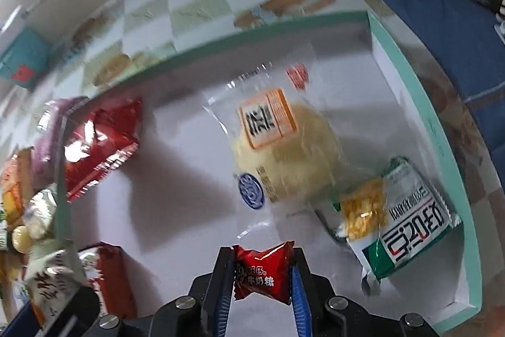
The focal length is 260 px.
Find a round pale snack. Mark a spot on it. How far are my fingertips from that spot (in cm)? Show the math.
Where the fingertips would meet: pixel (258, 258), depth ≈ 12.9 cm
Round pale snack: pixel (301, 163), depth ≈ 12.3 cm
Ahead = object depth - fingertip depth = 12.3 - 12.9 = -0.6 cm
Right of the fingertips ≈ 2.1 cm
Down from the fingertips ≈ -4.8 cm
Straight-line distance = √(ahead² + right² + down²) = √((-0.6)² + 2.1² + (-4.8)²) = 5.3 cm
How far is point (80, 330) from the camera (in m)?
0.08
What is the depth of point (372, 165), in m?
0.16
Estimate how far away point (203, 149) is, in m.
0.18
